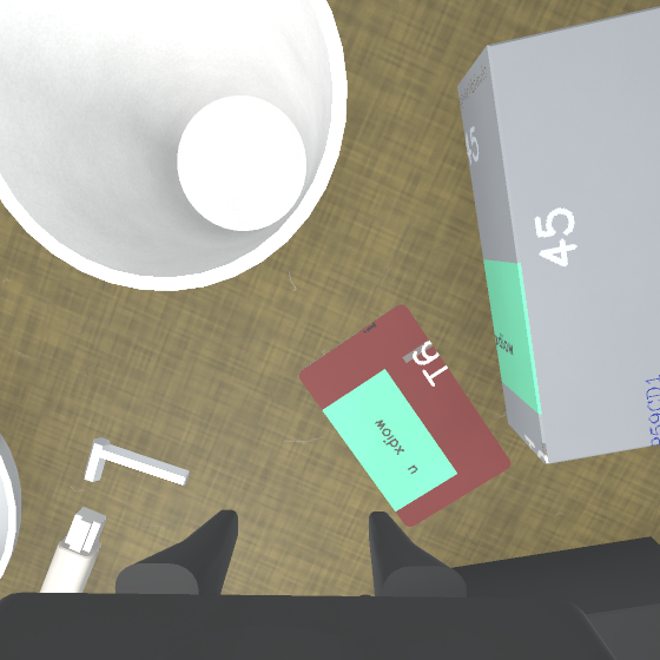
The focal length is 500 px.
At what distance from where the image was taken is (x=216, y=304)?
20.8cm

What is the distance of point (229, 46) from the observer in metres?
0.154

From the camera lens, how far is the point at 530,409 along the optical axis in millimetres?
177

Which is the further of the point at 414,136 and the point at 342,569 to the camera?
the point at 342,569

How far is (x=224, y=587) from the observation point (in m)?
0.230

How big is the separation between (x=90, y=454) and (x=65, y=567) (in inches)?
1.96

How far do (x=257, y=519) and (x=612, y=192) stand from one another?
0.188m

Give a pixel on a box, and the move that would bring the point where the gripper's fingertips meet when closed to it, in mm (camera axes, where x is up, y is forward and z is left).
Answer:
(591, 581), offset (-37, 38, -113)

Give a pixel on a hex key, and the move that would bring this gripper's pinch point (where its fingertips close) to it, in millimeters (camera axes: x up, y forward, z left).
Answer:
[131,461], offset (7, 51, 76)

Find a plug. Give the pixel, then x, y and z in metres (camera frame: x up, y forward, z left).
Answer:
[76,554], at (-0.096, 0.215, 0.109)

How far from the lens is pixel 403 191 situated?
0.650 ft

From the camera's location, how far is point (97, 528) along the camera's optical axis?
21.6cm

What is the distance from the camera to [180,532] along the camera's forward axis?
22.6 centimetres

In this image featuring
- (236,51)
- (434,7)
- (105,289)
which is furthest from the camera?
(105,289)

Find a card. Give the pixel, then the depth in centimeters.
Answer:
(404, 416), 21.3 centimeters

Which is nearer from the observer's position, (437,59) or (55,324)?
(437,59)

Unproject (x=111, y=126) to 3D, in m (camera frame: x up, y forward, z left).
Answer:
(0.061, 0.151, 0.066)

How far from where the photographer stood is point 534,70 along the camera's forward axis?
0.495ft

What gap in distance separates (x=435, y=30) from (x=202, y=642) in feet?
0.669

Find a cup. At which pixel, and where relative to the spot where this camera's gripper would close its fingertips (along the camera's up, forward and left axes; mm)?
[167,131], offset (136, 20, 50)

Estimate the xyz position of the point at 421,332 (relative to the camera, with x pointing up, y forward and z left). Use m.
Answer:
(-0.001, 0.207, -0.038)

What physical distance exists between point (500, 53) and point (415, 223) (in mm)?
66
